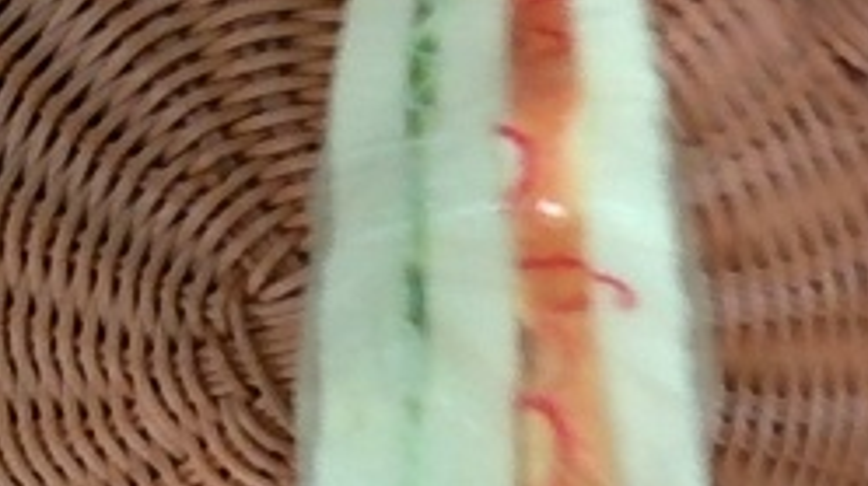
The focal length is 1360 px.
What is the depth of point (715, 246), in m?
0.26
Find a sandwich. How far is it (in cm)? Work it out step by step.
Location: (516, 372)
Edge pixels: (300, 424), (704, 383)
Size in the image = sqrt((704 - 300)^2 + (424 - 383)^2) = 406 px
True size: about 6.5 cm
Depth = focal length * true size / size in the image = 1360 * 6.5 / 406 = 21.8 cm
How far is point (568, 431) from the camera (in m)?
0.21
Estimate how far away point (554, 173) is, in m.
0.21
